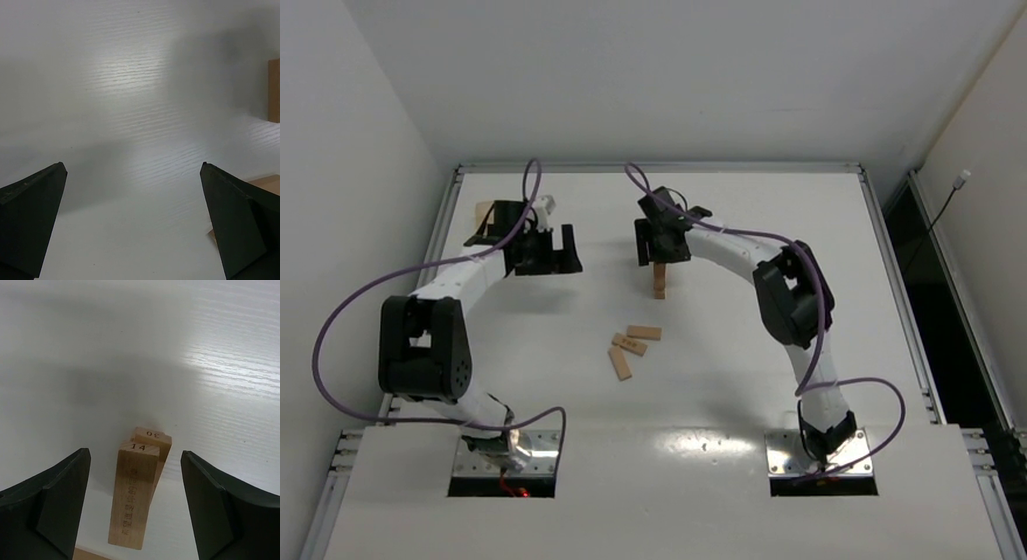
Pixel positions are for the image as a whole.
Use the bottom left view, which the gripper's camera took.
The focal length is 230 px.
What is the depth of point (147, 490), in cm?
14.2
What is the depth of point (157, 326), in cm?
16.8
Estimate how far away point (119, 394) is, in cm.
18.6
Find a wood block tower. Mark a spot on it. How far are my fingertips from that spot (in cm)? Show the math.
Where the fingertips would meet: at (133, 456), depth ≈ 14.9 cm
Wood block tower: at (133, 507), depth ≈ 14.7 cm
Ahead = object depth − fingertip depth = 14.7 − 14.9 = -0.2 cm
Right of the fingertips ≈ 0.0 cm
Down from the fingertips ≈ 3.3 cm
Total distance = √(ahead² + right² + down²) = √((-0.2)² + 0.0² + 3.3²) = 3.3 cm
